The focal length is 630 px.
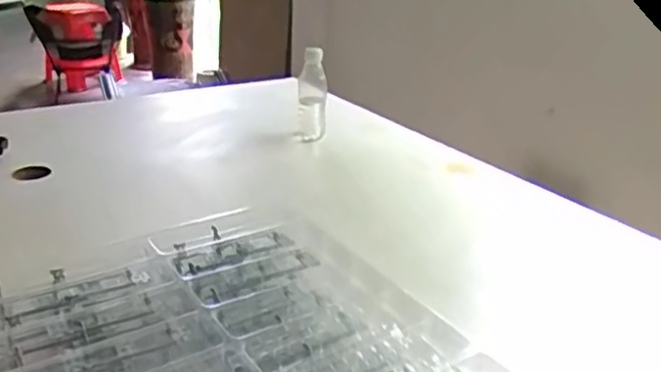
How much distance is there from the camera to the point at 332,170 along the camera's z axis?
110.1 centimetres

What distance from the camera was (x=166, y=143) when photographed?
1170 mm

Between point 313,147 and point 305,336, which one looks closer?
point 305,336

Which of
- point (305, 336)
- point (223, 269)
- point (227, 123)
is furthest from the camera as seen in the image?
point (227, 123)

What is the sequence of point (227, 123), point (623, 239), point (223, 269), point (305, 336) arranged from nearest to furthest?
point (305, 336)
point (223, 269)
point (623, 239)
point (227, 123)

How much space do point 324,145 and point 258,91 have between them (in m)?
0.34

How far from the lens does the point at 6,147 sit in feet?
3.58

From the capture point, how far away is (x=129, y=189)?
1.05 m

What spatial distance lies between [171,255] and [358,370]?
0.728 feet

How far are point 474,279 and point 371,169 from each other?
0.32 meters

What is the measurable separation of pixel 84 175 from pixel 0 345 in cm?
61.3

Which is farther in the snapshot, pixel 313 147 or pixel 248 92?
pixel 248 92

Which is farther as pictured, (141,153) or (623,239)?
(141,153)

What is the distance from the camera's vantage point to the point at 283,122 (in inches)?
56.64

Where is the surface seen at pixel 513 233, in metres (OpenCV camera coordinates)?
(0.289, 0.075, 0.992)

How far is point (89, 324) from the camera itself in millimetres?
539

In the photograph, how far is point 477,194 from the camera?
1.05m

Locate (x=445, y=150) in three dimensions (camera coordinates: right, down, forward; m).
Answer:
(0.203, -0.063, 1.115)

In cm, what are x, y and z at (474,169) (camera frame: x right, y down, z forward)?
(25.3, -2.8, 110.4)

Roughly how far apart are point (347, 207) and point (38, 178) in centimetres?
50.5

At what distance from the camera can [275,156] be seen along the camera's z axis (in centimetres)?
111.4

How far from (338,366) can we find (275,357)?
0.194 feet

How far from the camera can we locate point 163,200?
43.85 inches
